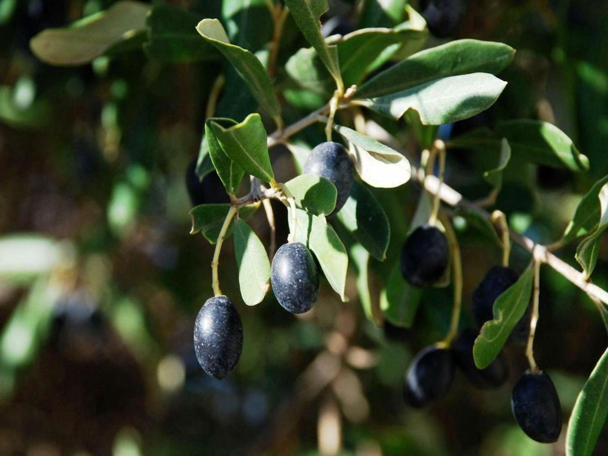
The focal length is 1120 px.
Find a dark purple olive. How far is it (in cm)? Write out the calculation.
Pixel: (218, 337)
Endpoints: (218, 378), (219, 296)
Apparent size = sqrt((219 - 218)^2 + (378 - 296)^2) = 82 px
True size ≈ 1.9 cm
Depth = focal length * true size / apparent size = 1120 * 1.9 / 82 = 26.0 cm
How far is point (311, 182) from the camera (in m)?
0.25
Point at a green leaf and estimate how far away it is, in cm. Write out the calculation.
Pixel: (440, 66)
Endpoints: (356, 90), (513, 48)
Apparent size = sqrt((513 - 356)^2 + (90 - 48)^2) = 163 px
True size ≈ 4.1 cm
Depth = focal length * true size / apparent size = 1120 * 4.1 / 163 = 28.2 cm
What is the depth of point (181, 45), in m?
0.33
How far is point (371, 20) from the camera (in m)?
0.32
